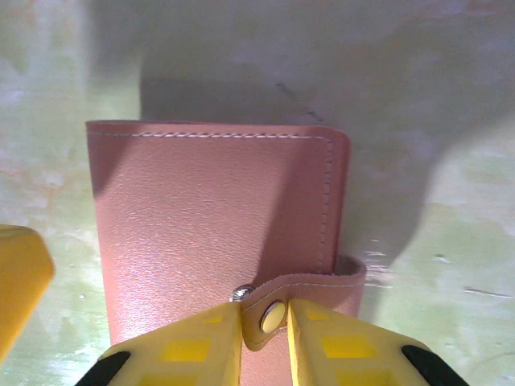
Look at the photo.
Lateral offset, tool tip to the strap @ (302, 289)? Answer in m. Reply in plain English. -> Measured sideways from the fingers, the position of the strap @ (302, 289) is 0.011 metres right.
